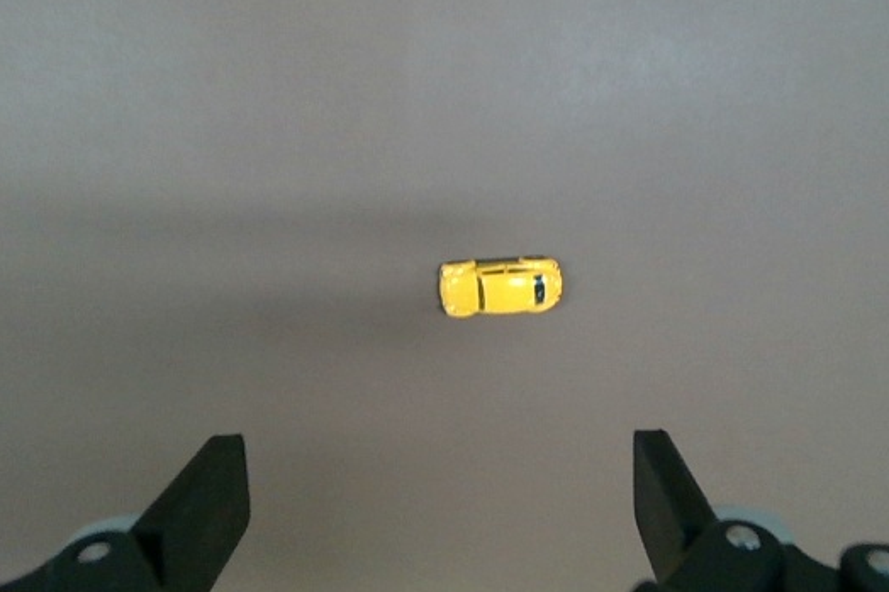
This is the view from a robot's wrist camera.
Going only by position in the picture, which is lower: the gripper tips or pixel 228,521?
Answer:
In the picture, pixel 228,521 appears lower than the gripper tips.
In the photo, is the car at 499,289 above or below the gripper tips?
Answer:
The car at 499,289 appears above the gripper tips in the photo.
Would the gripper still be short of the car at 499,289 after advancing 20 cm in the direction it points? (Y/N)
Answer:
Y
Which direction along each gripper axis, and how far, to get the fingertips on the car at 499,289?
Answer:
You'd move 26 mm right, 57 mm down and 382 mm forward.
